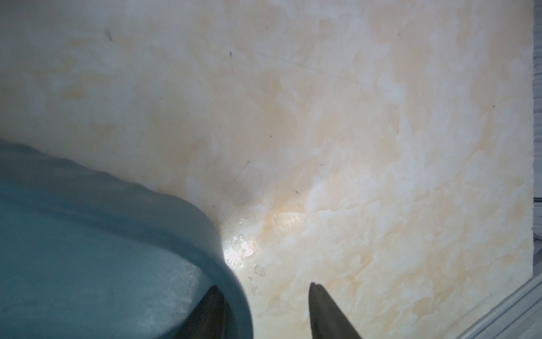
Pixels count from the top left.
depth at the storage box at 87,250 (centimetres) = 10.9
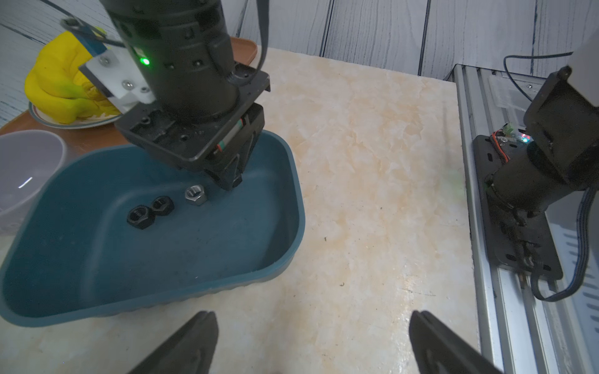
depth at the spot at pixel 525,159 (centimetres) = 23.0
